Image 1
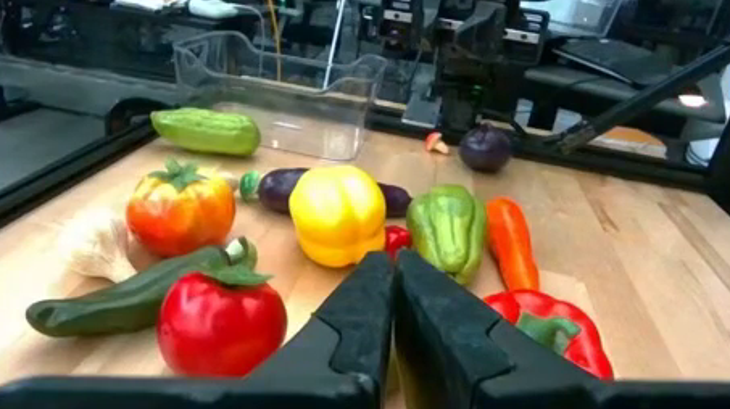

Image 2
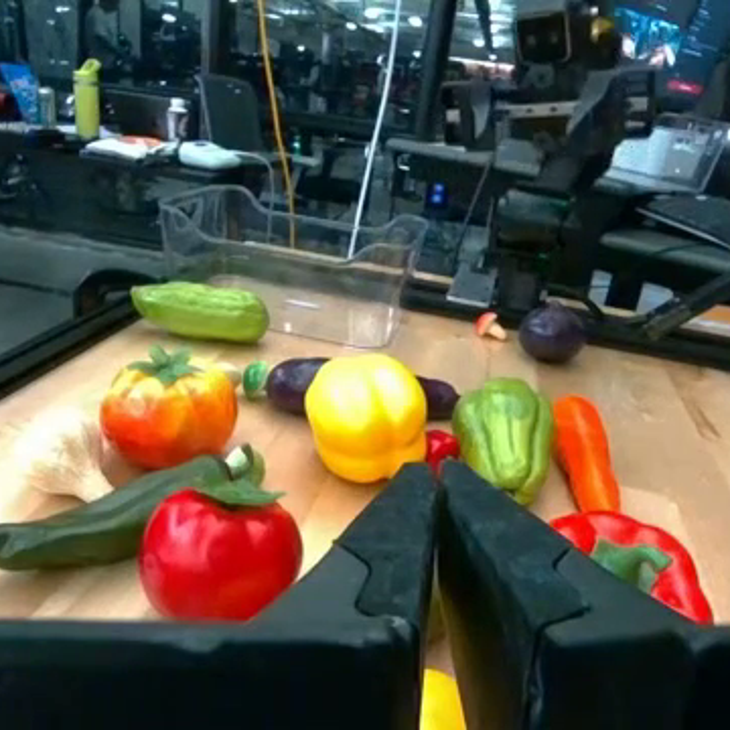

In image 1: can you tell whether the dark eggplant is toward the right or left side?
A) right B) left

A

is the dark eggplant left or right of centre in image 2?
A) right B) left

A

